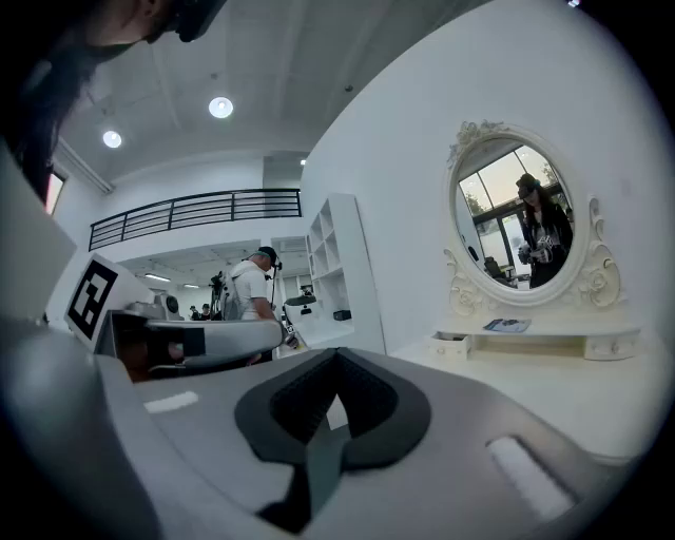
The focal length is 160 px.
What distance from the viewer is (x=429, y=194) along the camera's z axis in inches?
27.58

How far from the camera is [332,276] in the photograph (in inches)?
72.61

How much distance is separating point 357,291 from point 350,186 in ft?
3.258

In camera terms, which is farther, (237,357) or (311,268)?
(311,268)

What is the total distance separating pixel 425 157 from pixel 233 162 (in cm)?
489.2

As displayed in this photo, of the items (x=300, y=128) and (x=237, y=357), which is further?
(x=300, y=128)

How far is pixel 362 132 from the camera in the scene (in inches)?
43.52

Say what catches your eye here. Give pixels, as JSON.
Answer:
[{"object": "mirror", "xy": [517, 216]}]

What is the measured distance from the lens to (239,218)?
3.063 meters

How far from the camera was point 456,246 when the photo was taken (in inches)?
22.28

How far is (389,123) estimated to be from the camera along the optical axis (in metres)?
0.818

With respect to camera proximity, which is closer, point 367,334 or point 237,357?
point 237,357

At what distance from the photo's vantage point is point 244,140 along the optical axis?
3100 mm

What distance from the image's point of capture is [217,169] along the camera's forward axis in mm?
3245

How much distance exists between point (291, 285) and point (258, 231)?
9.756ft

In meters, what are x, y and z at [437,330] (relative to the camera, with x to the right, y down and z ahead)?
(0.405, 0.252, 0.563)

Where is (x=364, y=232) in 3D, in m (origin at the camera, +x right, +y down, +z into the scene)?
(0.226, -0.308, 1.314)

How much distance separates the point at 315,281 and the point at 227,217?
8.752 ft
